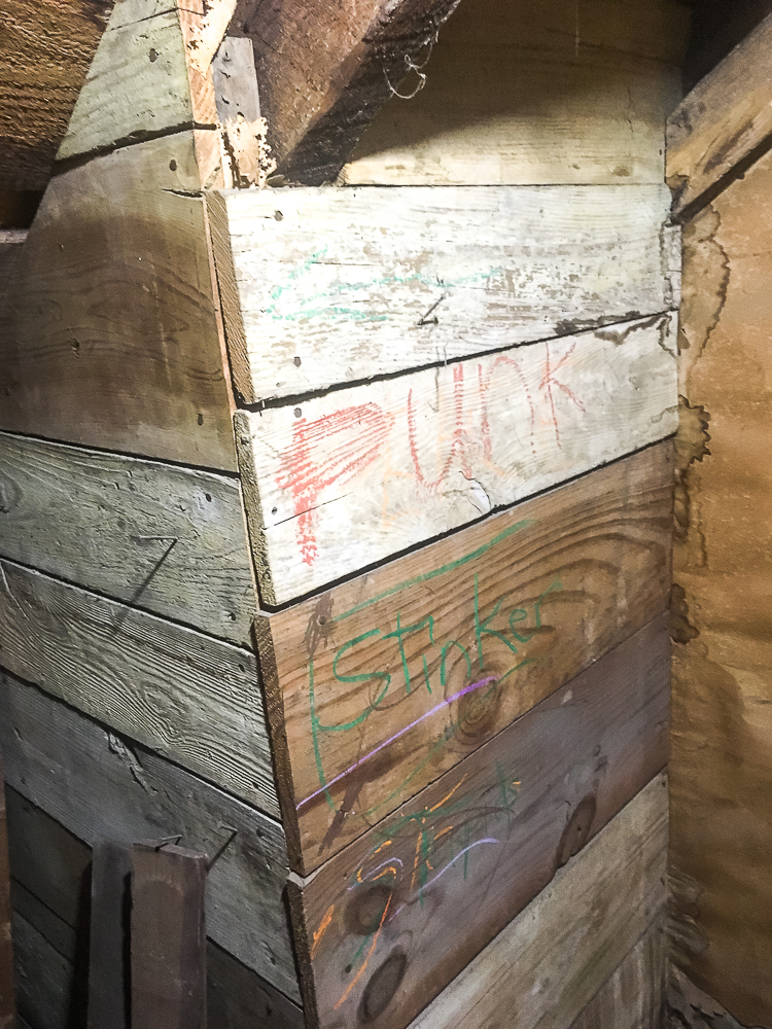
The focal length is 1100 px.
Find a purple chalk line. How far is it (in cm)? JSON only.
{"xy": [396, 737], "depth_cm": 91.2}
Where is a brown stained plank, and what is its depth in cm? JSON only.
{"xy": [452, 647], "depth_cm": 94.8}
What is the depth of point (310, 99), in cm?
77.2
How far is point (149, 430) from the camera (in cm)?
84.8
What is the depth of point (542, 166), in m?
0.965
